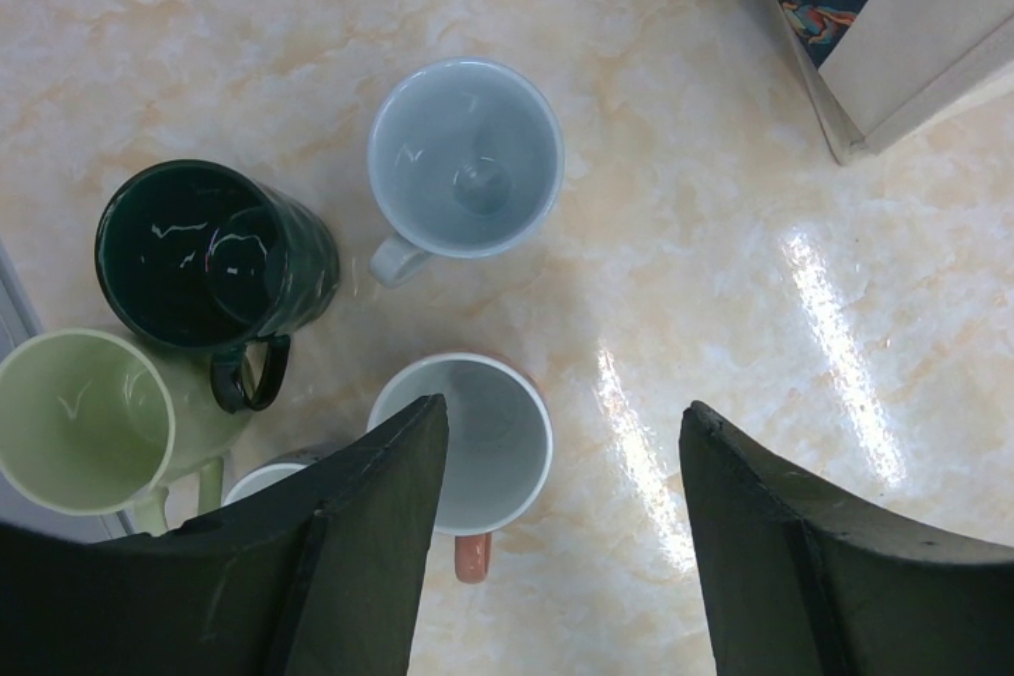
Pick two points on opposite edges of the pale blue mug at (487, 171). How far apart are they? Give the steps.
Real span ≈ 8.4 cm
Edge pixels: (369, 173), (562, 170)
Span in pixels = √((562 − 369)² + (173 − 170)²) = 193 px
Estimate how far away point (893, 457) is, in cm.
37.1
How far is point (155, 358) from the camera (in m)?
0.28
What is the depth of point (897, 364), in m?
0.37
